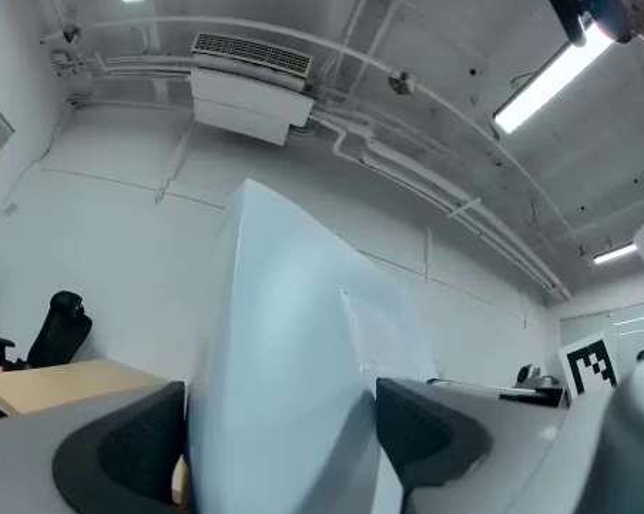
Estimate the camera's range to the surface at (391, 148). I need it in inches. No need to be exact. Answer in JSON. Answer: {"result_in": 65}
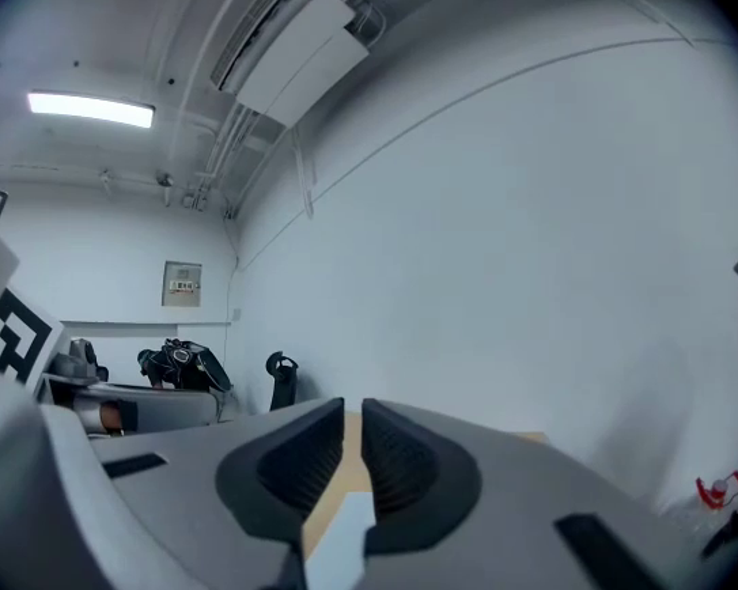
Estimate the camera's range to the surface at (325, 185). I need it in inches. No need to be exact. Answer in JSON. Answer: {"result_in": 49}
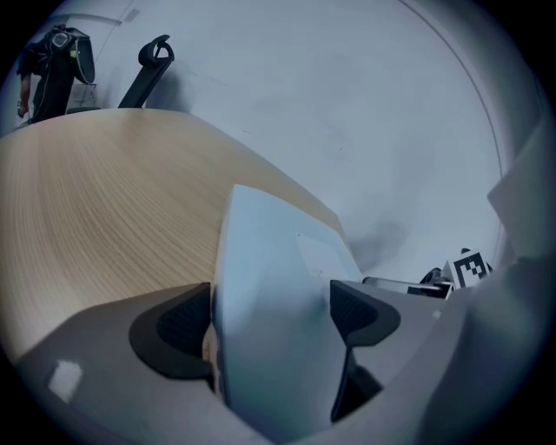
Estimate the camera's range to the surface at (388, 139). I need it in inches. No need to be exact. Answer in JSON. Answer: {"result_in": 17}
